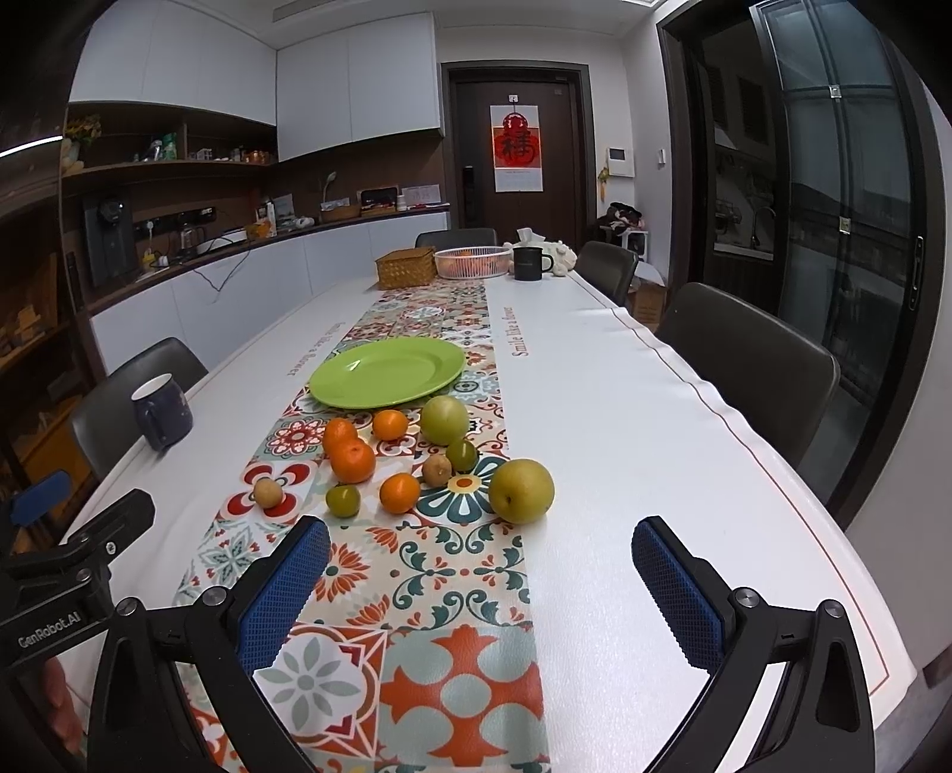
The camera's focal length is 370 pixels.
Query: To drag the small brown fruit at pixel [268, 492] away from the centre of the photo, which way should it be pulled, left or right?
Result: left
Query: If this photo were mirrored by mistake, on which side of the small brown fruit at pixel [268, 492] would the green apple at pixel [445, 420] appear, right or left?
Result: left
